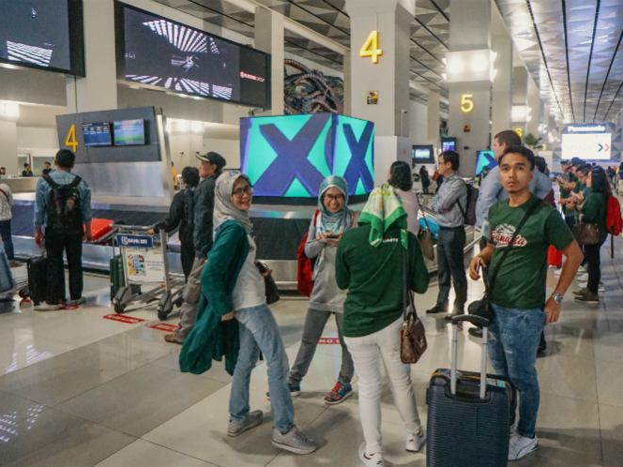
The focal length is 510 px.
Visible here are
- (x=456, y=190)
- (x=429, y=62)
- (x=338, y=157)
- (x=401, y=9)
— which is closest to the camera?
(x=456, y=190)

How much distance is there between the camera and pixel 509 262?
8.46ft

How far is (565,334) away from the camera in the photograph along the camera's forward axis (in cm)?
490

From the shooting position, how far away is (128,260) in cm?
599

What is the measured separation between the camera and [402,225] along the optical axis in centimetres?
259

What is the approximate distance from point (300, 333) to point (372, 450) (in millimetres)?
2503

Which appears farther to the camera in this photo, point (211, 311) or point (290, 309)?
point (290, 309)

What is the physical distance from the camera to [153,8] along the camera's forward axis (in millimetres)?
18722

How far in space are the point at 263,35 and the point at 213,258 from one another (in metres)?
18.3

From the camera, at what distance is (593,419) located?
124 inches

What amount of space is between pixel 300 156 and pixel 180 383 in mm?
4718

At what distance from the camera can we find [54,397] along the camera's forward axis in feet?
12.4

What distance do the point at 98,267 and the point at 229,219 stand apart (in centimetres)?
621

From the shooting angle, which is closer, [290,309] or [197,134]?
[290,309]

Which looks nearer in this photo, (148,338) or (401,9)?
(148,338)

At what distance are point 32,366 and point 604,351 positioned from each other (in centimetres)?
492

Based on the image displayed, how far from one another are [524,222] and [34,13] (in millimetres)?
11570

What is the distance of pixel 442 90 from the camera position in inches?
1582

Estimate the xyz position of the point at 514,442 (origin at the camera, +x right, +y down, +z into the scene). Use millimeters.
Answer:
(1129, 1159, 2765)

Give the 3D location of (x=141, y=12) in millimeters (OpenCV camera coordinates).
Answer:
(-4320, -5642, 13404)

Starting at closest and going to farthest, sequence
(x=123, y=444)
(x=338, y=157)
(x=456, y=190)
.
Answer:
(x=123, y=444) → (x=456, y=190) → (x=338, y=157)

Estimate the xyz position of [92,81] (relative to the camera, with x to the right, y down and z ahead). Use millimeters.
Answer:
(-5043, -3530, 12235)

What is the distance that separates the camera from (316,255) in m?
3.25
